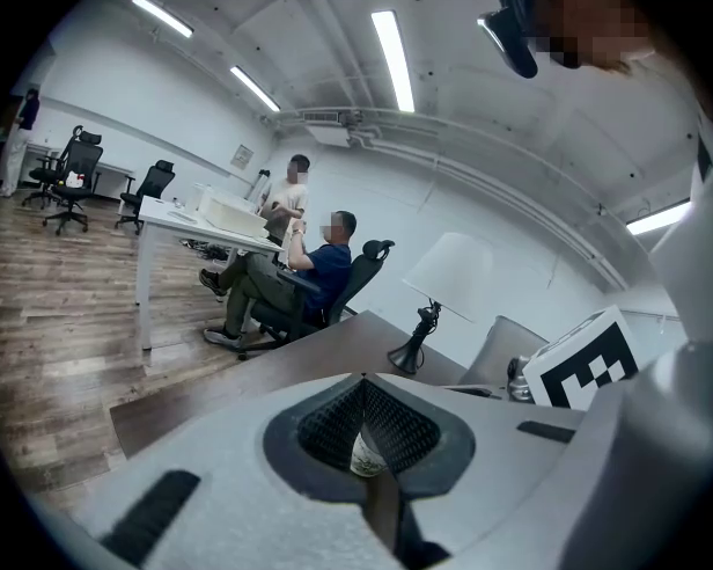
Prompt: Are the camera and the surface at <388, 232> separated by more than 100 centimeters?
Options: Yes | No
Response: Yes

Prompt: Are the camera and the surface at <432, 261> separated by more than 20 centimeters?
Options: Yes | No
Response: Yes

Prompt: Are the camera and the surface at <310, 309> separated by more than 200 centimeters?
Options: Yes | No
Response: No

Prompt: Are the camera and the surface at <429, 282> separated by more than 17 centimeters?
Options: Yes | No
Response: Yes

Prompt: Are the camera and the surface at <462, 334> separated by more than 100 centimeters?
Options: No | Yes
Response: Yes

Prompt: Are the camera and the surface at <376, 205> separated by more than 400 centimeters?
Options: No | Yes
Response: No

